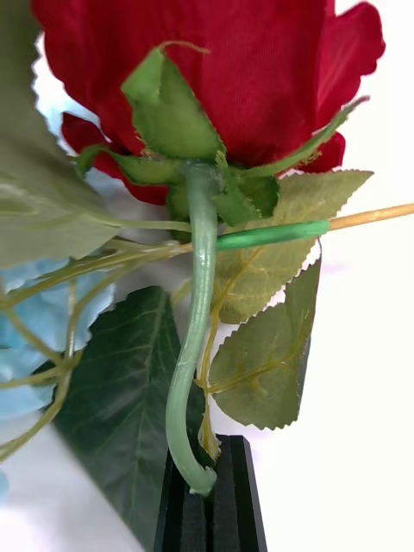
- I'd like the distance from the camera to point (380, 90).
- Around 15.3 centimeters.
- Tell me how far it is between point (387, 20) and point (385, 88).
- I'd say 3.4 centimeters.
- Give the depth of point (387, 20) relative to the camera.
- 15.6 centimeters, roughly.
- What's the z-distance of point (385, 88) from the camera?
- Point (385, 88) sits about 15.3 centimeters away.
